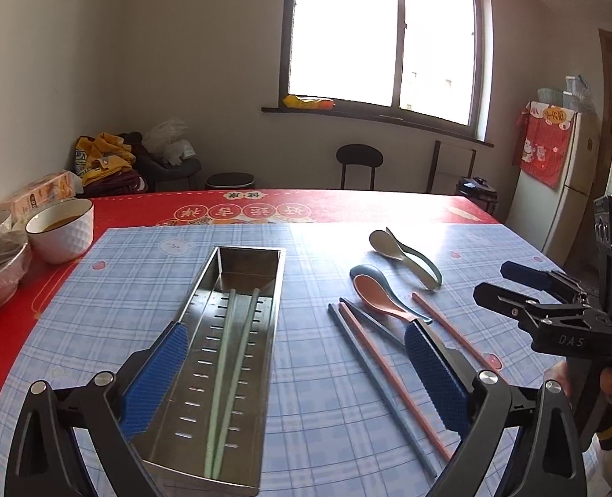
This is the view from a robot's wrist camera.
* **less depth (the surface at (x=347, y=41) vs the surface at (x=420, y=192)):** surface at (x=347, y=41)
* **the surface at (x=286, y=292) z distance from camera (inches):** 13
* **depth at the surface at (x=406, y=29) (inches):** 46
